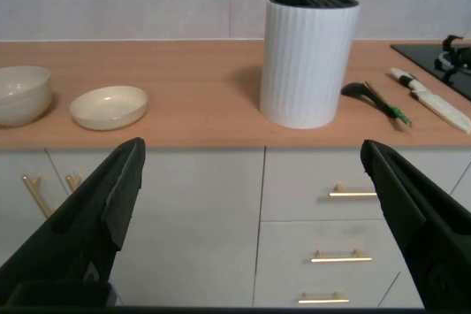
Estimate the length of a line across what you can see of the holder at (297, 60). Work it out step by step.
Actual size ≈ 12.9 cm
Edges: (263, 58), (346, 64)
Size in pixels = √((346 − 263)² + (64 − 58)²) = 83 px
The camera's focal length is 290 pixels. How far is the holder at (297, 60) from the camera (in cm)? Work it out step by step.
Distance from the camera = focal length × actual size / size in pixels = 290 × 12.9 / 83 = 45.1 cm
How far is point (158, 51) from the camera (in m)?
0.83
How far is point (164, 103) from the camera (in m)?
0.57
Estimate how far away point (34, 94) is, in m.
0.48
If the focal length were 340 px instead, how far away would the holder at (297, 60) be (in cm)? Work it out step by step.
Distance from the camera = focal length × actual size / size in pixels = 340 × 12.9 / 83 = 52.8 cm
